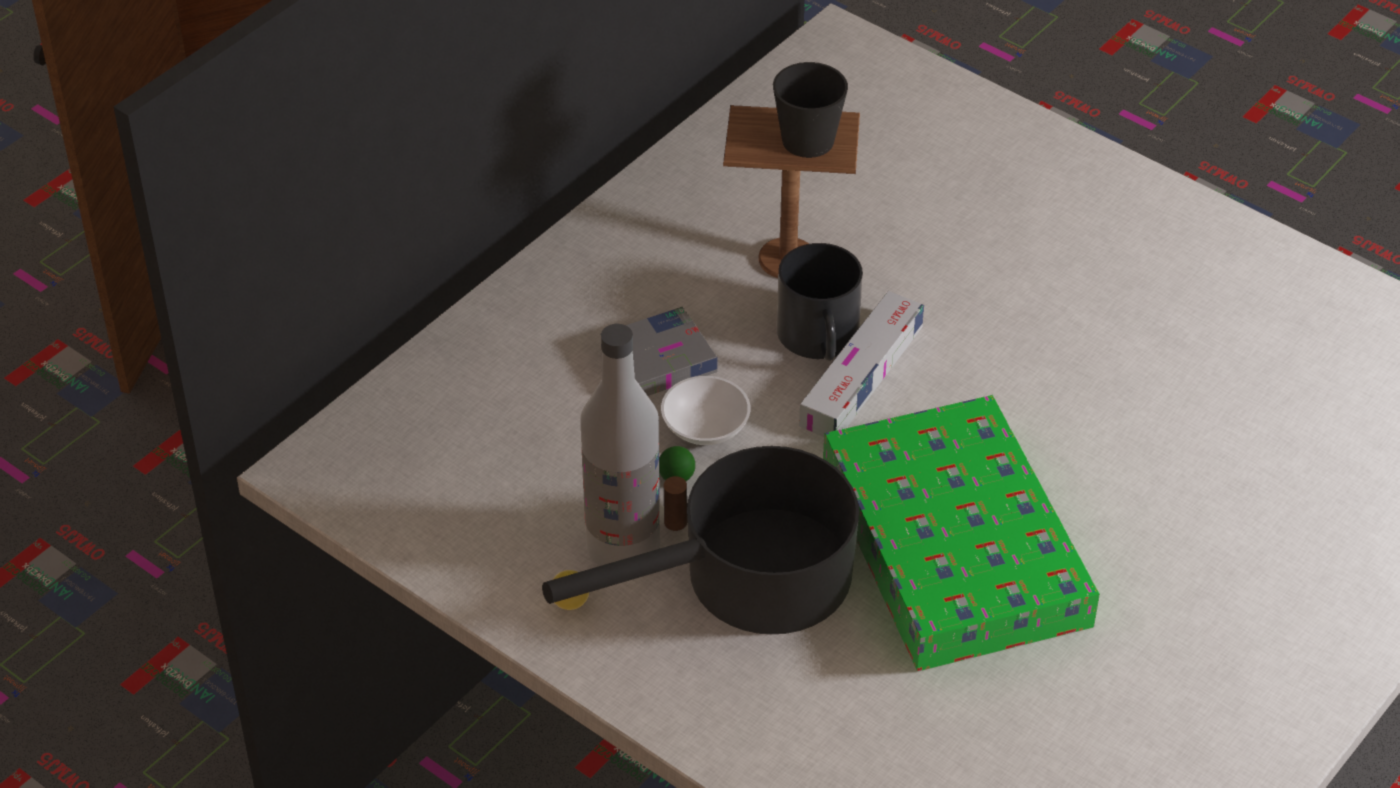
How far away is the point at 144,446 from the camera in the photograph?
3807 millimetres

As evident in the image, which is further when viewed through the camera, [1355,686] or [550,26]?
[550,26]

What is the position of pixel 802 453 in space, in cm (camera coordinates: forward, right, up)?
(264.3, 10.3, -6.0)

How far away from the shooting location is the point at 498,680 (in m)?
3.514

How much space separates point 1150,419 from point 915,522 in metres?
0.333

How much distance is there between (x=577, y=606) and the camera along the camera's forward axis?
260.6 centimetres

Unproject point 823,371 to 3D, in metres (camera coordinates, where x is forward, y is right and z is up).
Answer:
(2.854, 0.134, 0.024)

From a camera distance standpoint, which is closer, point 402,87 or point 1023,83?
point 402,87

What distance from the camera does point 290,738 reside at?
10.445 feet

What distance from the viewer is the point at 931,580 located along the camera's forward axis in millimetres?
2580

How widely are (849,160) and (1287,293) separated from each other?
532mm

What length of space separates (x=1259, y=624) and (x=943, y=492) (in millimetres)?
340

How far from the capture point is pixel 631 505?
2587mm

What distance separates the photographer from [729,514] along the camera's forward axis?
2699mm

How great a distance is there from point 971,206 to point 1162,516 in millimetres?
503

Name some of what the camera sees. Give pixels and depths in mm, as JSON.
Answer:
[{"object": "bowl", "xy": [705, 409], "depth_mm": 2809}, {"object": "box", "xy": [861, 365], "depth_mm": 2811}]

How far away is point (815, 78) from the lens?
2818mm

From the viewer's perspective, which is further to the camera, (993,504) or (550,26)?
(550,26)
